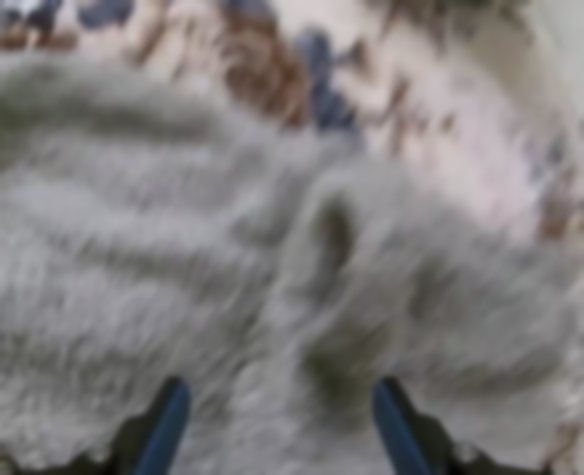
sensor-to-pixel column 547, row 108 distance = 16.7 inches.
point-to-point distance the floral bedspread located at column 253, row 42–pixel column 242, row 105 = 2.4 inches.
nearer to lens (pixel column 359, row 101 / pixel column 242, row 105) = Pixel column 242, row 105.
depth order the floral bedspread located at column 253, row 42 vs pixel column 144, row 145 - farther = The floral bedspread located at column 253, row 42.
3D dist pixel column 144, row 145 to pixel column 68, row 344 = 4.7 inches.
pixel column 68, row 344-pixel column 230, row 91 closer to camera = Pixel column 68, row 344.
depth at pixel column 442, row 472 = 2.6 inches.
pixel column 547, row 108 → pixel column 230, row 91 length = 19.9 inches.
